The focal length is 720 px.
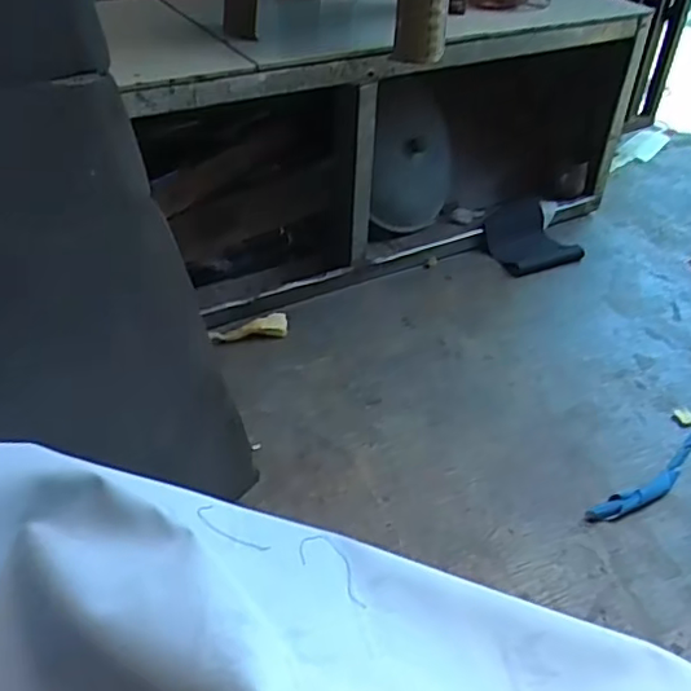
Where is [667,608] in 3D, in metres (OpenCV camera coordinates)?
(0.354, 0.290, 0.793)

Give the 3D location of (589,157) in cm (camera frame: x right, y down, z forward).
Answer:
(46.3, -35.7, 136.6)

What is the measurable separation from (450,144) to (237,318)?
1.797ft

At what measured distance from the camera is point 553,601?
2.598 ft

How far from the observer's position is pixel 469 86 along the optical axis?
1.293m

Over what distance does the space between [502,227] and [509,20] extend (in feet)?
1.158

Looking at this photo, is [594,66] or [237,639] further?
[594,66]

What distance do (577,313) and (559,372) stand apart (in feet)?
0.497

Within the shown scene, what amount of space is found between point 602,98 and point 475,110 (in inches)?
9.00

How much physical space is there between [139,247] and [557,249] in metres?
0.865

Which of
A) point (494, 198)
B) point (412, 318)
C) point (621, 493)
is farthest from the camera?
point (494, 198)

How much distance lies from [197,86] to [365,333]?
44.8 centimetres

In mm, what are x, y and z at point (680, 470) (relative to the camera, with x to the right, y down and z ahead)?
(442, 165, 951)

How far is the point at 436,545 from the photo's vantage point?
0.835m

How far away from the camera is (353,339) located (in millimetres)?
1142

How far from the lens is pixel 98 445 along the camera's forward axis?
669 mm

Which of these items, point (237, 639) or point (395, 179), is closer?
point (237, 639)

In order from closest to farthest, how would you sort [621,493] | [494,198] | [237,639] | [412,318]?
1. [237,639]
2. [621,493]
3. [412,318]
4. [494,198]

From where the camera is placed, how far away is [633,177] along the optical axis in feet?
6.112

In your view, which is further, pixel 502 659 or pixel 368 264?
pixel 368 264

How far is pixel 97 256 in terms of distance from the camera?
26.37 inches

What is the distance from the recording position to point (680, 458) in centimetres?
95.8

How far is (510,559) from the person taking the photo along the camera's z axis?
83.0 centimetres
